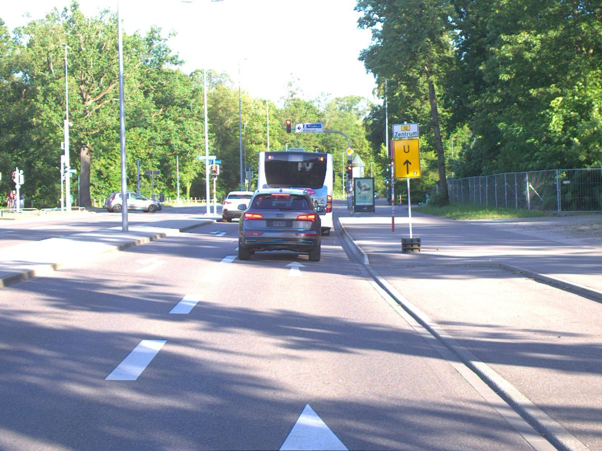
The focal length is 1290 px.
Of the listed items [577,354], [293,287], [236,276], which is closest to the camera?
[577,354]

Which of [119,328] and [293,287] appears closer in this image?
[119,328]

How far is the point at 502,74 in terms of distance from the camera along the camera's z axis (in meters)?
70.0

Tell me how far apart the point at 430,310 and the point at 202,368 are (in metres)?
6.65

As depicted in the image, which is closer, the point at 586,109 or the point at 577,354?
the point at 577,354

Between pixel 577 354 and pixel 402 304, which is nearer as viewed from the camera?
pixel 577 354

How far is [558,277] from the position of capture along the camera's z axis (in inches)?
831

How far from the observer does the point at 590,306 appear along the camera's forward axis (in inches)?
655

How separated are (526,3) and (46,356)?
172ft

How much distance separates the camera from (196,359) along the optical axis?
12279 millimetres

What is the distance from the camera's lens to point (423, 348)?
44.0 ft

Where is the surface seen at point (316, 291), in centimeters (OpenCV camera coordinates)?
(25, 107, 2111)

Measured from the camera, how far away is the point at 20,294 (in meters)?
19.2

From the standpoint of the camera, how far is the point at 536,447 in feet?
26.7

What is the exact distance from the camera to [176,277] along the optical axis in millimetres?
23477

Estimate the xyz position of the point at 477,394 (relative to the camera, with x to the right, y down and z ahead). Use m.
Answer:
(1.40, 1.33, 10.20)

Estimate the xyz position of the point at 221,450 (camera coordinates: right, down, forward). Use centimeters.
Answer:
(-49, 138, 793)

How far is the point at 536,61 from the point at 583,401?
53.5 meters

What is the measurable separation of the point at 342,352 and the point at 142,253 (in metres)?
19.2

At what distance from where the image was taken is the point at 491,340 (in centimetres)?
1378

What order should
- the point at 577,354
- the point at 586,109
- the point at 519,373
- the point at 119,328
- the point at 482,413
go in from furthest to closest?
the point at 586,109 → the point at 119,328 → the point at 577,354 → the point at 519,373 → the point at 482,413

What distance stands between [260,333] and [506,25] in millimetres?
58245

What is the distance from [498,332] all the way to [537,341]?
3.44ft
